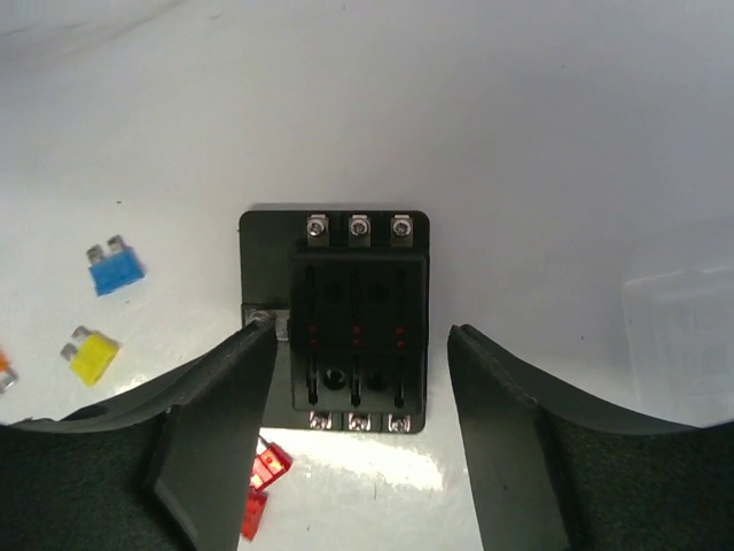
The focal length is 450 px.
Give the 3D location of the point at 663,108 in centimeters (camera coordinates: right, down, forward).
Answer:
(10.1, -5.8, 15.4)

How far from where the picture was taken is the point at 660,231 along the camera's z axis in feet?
0.524

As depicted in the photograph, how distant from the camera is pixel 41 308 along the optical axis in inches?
7.20

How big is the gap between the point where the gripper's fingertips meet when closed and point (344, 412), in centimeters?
3.1

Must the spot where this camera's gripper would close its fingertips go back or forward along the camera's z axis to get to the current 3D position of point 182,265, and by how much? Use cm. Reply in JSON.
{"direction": "forward", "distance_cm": 2.6}

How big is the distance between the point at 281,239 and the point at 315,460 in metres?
0.091

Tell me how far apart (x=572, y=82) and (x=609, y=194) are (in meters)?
0.041

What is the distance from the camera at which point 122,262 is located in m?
0.175

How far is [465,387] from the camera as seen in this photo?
0.422ft

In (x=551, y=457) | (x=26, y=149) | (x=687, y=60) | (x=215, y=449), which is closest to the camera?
(x=551, y=457)

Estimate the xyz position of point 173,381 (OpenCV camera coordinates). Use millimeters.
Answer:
(-40, 21, 91)

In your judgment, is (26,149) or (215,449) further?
(26,149)

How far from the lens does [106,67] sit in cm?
16.6

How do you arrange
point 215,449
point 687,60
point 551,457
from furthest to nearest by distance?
point 687,60, point 215,449, point 551,457

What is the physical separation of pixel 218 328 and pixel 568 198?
0.462 feet

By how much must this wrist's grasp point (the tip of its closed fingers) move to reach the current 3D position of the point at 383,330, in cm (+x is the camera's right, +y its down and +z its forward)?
(1.0, -0.1, 0.3)

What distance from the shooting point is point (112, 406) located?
77mm

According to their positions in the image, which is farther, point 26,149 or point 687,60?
point 26,149

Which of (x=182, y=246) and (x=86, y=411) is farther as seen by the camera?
(x=182, y=246)

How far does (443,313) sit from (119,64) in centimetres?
15.2

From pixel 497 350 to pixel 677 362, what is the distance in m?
0.098

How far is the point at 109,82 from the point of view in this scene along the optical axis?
0.167m

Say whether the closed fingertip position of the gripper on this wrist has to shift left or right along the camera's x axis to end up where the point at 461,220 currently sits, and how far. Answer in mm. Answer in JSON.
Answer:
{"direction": "right", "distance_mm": 39}

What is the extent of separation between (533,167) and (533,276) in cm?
3.9

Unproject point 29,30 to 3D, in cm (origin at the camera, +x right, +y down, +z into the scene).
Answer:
(-12.7, -9.2, 16.6)

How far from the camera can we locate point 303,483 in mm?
185

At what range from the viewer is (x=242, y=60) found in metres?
0.162
